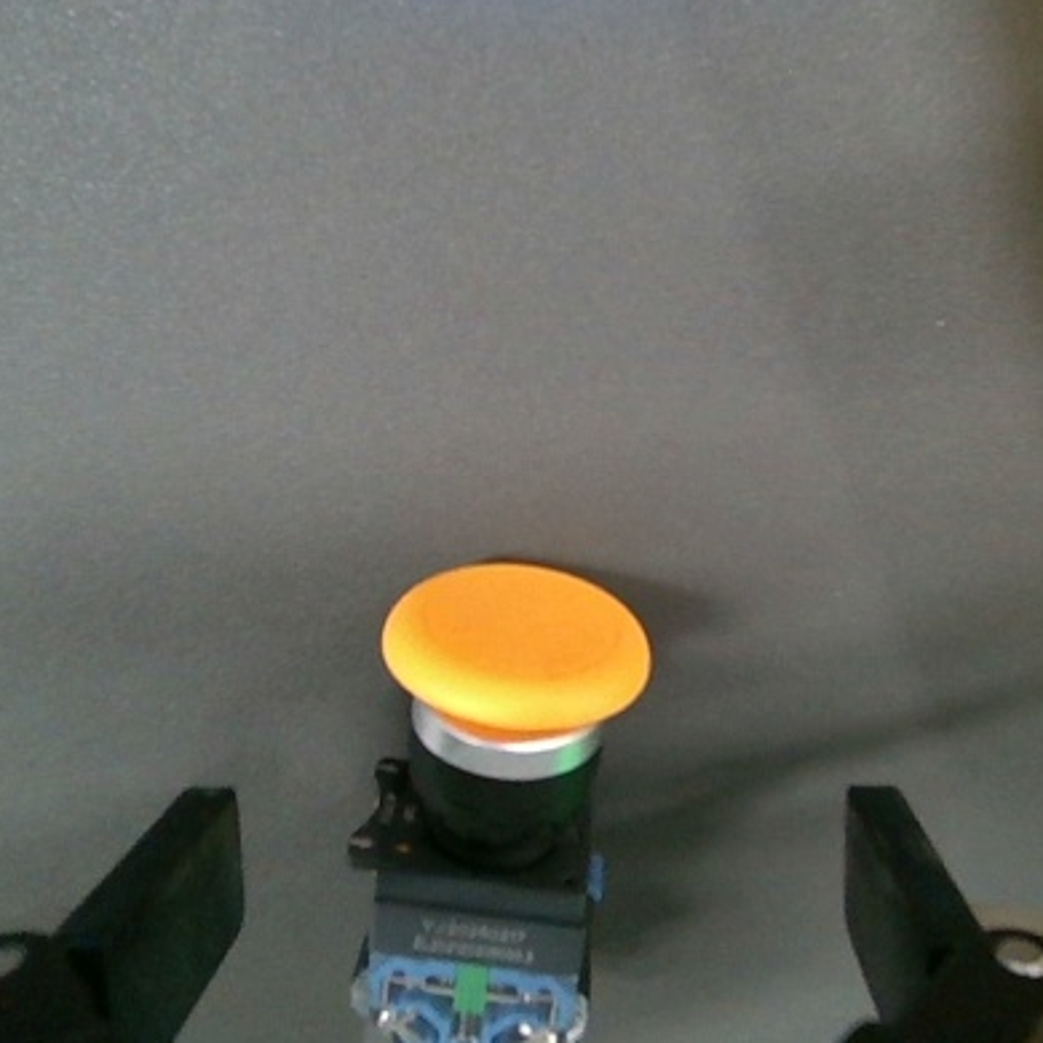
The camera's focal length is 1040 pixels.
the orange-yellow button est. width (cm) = 3.9
